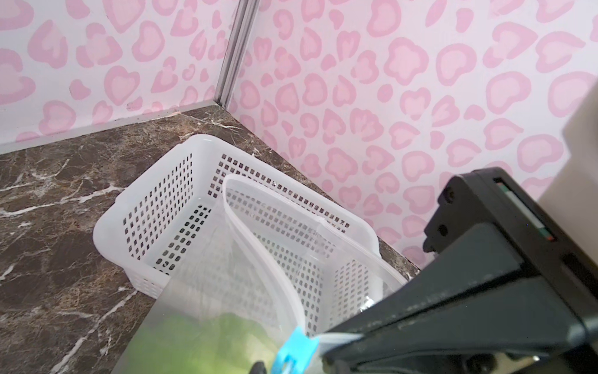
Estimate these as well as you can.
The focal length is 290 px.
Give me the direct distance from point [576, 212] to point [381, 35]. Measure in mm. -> Looks like 615 millimetres.
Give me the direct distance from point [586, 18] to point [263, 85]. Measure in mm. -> Looks like 636 millimetres.
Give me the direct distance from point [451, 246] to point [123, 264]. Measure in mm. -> Looks like 289 millimetres.
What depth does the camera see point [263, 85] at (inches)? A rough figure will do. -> The depth is 31 inches.
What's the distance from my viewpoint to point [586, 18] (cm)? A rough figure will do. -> Close to 50 centimetres.
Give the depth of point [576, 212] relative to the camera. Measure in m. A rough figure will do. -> That's 0.11 metres.
